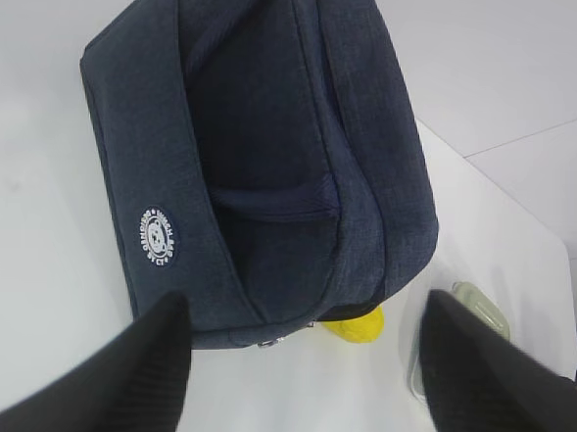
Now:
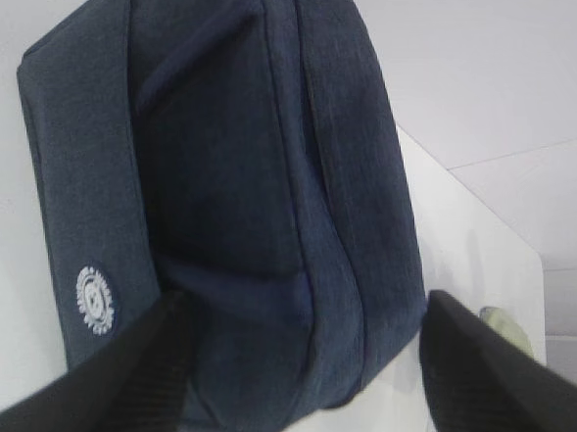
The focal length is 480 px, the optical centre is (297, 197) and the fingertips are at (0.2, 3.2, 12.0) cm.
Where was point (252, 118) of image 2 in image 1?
[282, 62]
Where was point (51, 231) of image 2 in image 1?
[115, 190]
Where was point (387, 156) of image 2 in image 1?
[397, 103]
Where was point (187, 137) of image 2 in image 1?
[229, 90]
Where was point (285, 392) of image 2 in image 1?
[321, 270]
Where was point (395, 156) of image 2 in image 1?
[404, 102]
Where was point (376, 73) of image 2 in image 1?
[384, 35]
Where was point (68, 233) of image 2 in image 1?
[130, 186]
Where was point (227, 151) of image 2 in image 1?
[263, 94]
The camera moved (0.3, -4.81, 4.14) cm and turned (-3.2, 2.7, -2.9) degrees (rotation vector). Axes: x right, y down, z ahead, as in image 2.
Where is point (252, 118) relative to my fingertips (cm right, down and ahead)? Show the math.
Match in image 1: (282, 62)
Lens distortion: small
Corrected for the turn = (282, 62) rotated by (3.2, -2.7, 2.9) degrees = (267, 31)
Parallax in y = 31 - 118 = -87 px
Pixels from centre = 31 - 197 = -166 px
Depth = (focal length · move down - pixels from centre · move ahead) / parallax = (480 · (-4.81) - (-166) · 4.14) / (-87) = (-2308.8 - (-687.24)) / (-87) = -1621.56 / (-87) = 18.6 cm
Right of the camera = (x - centre x) · depth / focal length = (252 - 297) · 18.6 / 480 = -1.7 cm
Down from the camera = (y - centre y) · depth / focal length = (118 - 197) · 18.6 / 480 = -3.1 cm
Offset = (right, down, depth) - fingertips = (-1.7, -3.1, 18.6) - (0.2, 3.2, 12.0) = (-1.9, -6.3, 6.6) cm
Is that point where the fingertips would close? no
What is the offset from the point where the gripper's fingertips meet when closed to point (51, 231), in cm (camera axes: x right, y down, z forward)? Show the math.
Match in image 1: (115, 190)
Lens distortion: small
Corrected for the turn = (115, 190) rotated by (3.2, -2.7, 2.9) degrees = (89, 153)
Parallax in y = 153 - 231 = -78 px
Pixels from centre = 153 - 197 = -44 px
Depth = (focal length · move down - pixels from centre · move ahead) / parallax = (480 · (-4.81) - (-44) · 4.14) / (-78) = (-2308.8 - (-182.16)) / (-78) = -2126.64 / (-78) = 27.3 cm
Right of the camera ≈ -13.8 cm
Down from the camera ≈ 1.9 cm
Offset = (right, down, depth) - fingertips = (-13.8, 1.9, 27.3) - (0.2, 3.2, 12.0) = (-14.0, -1.3, 15.3) cm
Is that point where the fingertips would close? no
